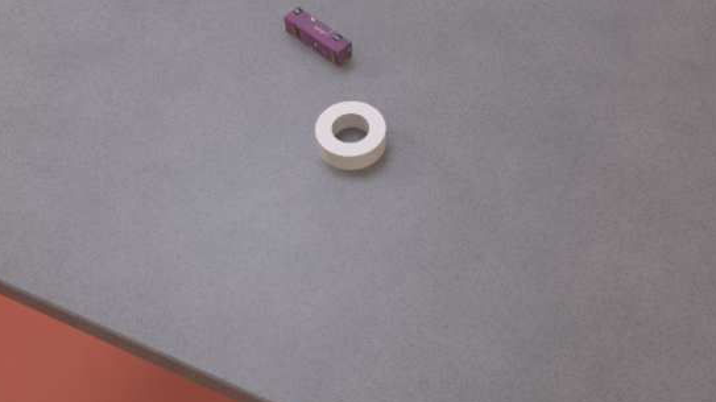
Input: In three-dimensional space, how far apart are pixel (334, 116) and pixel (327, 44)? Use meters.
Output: Approximately 0.08 m
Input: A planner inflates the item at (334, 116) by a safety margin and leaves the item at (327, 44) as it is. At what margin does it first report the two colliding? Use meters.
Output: Approximately 0.06 m
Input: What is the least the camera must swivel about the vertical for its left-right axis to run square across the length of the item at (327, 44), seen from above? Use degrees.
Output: Approximately 43°
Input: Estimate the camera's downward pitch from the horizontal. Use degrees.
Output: Approximately 56°
